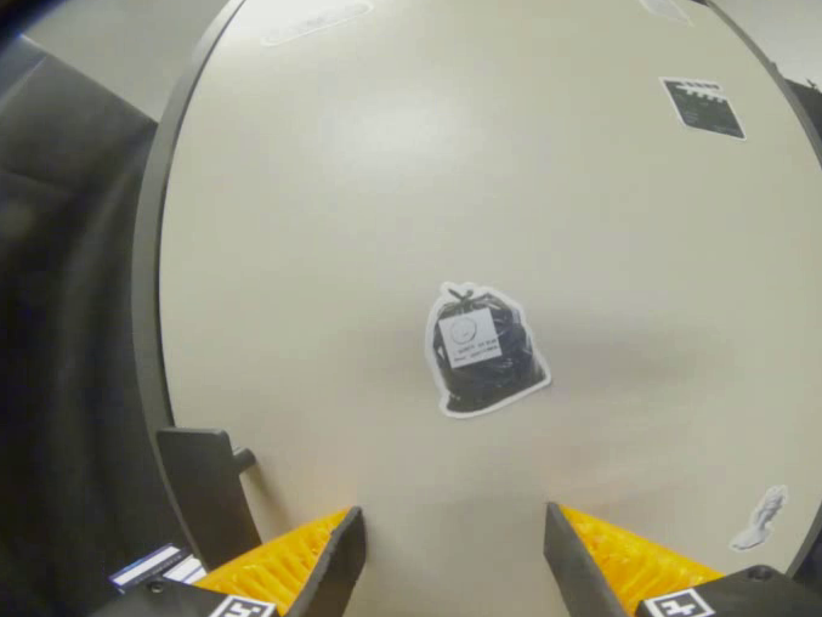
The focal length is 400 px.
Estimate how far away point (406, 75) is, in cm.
14.3
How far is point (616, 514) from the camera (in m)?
0.149
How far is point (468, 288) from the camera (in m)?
0.146
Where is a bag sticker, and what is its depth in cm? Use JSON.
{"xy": [488, 367], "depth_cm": 14.7}
